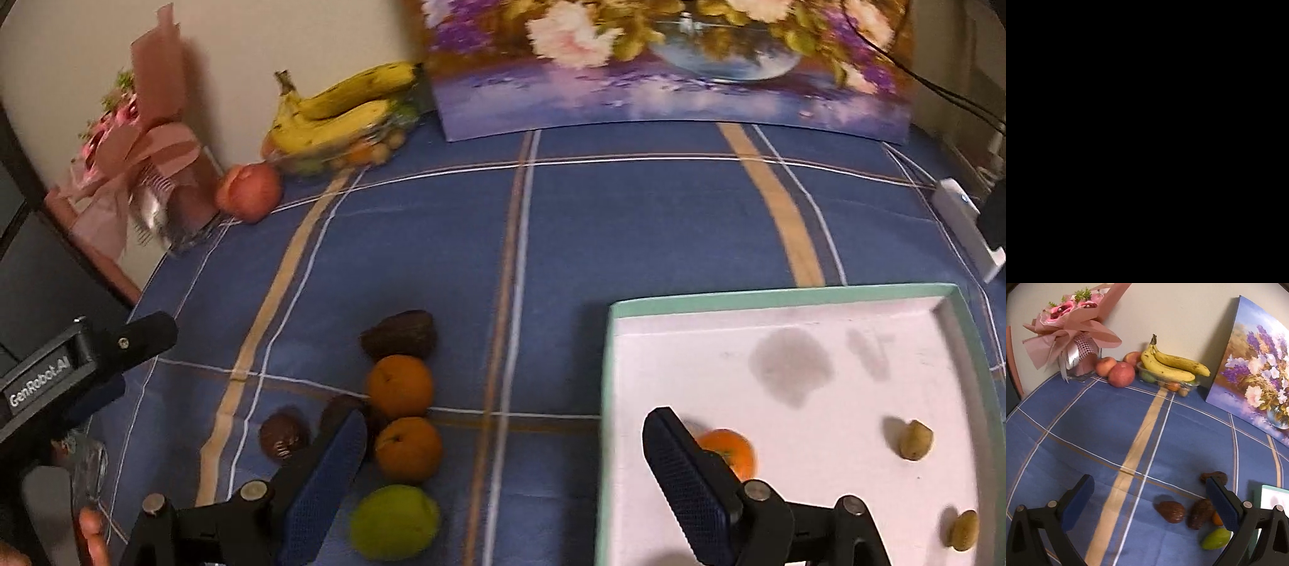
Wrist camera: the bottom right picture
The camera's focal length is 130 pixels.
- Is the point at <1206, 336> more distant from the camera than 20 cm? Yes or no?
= Yes.
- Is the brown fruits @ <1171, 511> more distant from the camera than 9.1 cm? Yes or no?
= Yes.
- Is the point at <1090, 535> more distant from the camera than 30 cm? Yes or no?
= No.
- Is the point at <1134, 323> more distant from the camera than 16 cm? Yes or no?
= Yes.
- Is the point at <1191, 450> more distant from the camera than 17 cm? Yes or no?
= Yes.
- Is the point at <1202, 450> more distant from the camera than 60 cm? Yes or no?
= No.
